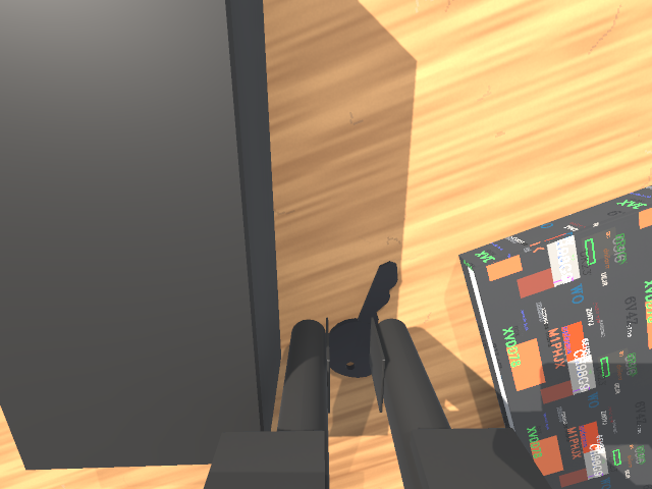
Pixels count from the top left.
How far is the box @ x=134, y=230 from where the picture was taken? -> The distance from the camera to the box @ x=134, y=230 is 7.5 centimeters.
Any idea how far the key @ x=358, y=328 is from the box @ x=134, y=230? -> Straight-line distance, the key @ x=358, y=328 to the box @ x=134, y=230: 9.3 centimeters.
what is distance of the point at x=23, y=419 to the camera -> Seen from the camera, the point at x=23, y=419 lies at a depth of 9.0 centimeters.
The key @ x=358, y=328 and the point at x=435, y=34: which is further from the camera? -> Of the key @ x=358, y=328 and the point at x=435, y=34, the more distant from the viewpoint is the key @ x=358, y=328.
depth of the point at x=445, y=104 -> Along the camera's viewing axis, the point at x=445, y=104 is 11.5 centimeters out.
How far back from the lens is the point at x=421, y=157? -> Along the camera's viewing axis, the point at x=421, y=157 is 12.1 centimeters out.
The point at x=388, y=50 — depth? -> From the lens, the point at x=388, y=50 is about 10.9 centimeters away.
